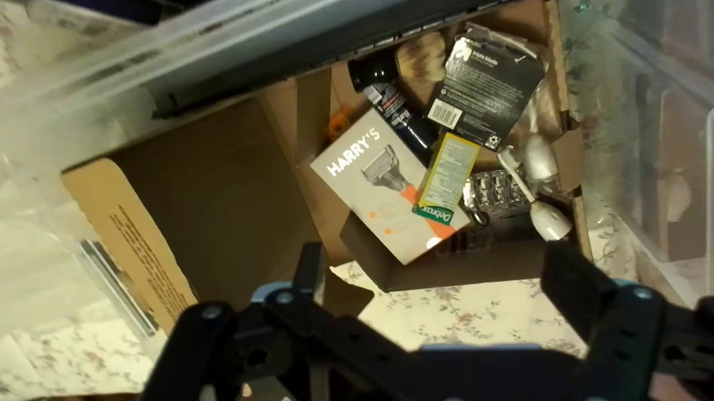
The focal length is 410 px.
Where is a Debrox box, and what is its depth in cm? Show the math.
Position in the image: (449, 172)
Endpoints: (430, 219), (462, 138)
Size in the image = √((462 - 430)² + (219 - 138)²) = 87 px
True size ≈ 10.1 cm
Depth = focal length · true size / size in the image = 410 · 10.1 / 87 = 47.6 cm
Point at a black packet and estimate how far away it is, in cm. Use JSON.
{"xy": [488, 83], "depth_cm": 43.2}
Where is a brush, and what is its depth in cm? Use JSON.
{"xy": [423, 55], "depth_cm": 42.7}
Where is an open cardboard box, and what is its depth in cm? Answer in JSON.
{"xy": [473, 267], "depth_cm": 49.9}
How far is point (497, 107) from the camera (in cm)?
44.1
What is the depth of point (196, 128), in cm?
41.2
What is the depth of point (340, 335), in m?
0.09
